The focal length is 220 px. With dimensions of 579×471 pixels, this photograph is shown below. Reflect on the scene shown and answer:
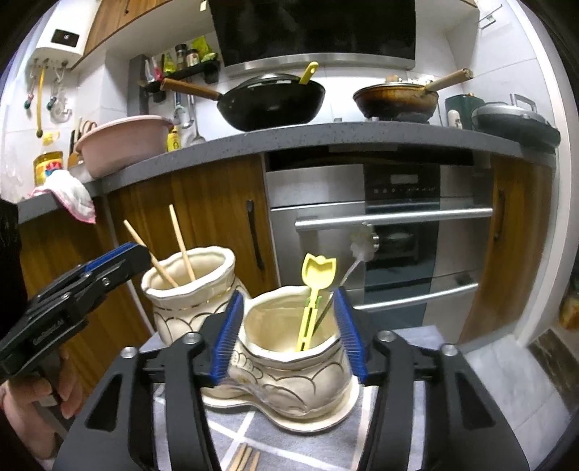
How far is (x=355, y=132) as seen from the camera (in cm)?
37.2

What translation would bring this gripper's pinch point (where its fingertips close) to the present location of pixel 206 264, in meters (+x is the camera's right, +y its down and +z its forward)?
(-0.080, -0.013, 0.069)

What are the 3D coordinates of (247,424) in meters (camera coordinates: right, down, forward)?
(-0.042, 0.184, 0.162)

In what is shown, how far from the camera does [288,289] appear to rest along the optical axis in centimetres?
18.5

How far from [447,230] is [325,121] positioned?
2.350 feet

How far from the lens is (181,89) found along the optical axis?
0.419 metres

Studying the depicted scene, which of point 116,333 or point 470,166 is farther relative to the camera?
point 116,333

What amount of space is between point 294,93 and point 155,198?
0.463 m

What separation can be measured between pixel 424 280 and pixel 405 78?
96.8 centimetres

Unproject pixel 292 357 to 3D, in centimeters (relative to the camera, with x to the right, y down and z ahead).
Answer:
(0.1, 6.8, 11.6)

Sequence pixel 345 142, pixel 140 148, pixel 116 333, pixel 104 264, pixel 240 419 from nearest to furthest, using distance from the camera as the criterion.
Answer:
1. pixel 104 264
2. pixel 240 419
3. pixel 345 142
4. pixel 140 148
5. pixel 116 333

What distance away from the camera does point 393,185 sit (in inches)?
16.87

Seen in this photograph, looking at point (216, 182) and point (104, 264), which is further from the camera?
point (216, 182)

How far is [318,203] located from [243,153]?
0.597 feet

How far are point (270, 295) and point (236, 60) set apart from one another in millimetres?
1037

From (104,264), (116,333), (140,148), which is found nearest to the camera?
(104,264)

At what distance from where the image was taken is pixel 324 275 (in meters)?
0.161

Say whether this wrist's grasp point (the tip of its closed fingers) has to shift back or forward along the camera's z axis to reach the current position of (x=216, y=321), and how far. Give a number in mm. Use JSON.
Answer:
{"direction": "back", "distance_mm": 37}

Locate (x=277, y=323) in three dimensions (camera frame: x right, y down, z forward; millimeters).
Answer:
(-11, 74, 186)

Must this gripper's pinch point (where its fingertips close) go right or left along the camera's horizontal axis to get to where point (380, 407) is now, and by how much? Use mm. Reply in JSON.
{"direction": "right", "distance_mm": 24}

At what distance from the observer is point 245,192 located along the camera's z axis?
0.451m

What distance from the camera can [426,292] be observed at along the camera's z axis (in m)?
0.505

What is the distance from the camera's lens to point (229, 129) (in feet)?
3.048

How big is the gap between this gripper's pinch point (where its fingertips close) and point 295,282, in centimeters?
39.0

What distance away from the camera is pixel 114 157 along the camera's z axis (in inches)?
15.29

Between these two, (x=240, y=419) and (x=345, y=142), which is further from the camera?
(x=345, y=142)

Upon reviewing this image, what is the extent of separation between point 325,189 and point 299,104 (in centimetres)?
32.2
